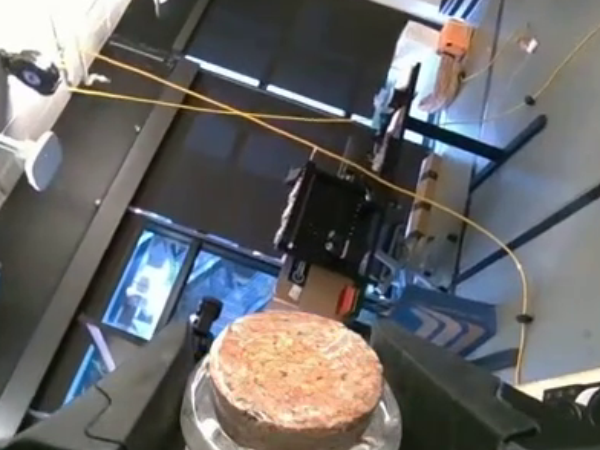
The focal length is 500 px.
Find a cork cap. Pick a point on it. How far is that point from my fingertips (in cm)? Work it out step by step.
Where the fingertips would meet: at (289, 342), depth ≈ 10.9 cm
Cork cap: at (297, 380), depth ≈ 9.0 cm
Forward = object depth - fingertip depth = 9.0 - 10.9 = -1.9 cm
Right of the fingertips ≈ 0.0 cm
Down from the fingertips ≈ 0.4 cm
Total distance = sqrt(forward^2 + right^2 + down^2) = sqrt((-1.9)^2 + 0.0^2 + 0.4^2) = 1.9 cm
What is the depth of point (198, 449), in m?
0.09
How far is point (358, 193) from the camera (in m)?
2.46
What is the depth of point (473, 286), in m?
2.95
